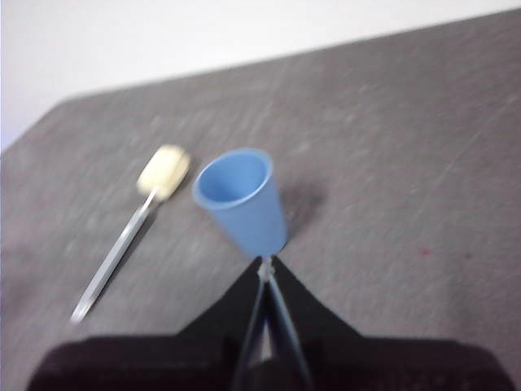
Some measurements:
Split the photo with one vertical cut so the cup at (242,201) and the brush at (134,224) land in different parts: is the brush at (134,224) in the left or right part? left
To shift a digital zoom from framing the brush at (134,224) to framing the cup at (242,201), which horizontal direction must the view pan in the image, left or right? right
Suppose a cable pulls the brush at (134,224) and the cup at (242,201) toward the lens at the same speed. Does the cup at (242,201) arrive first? yes
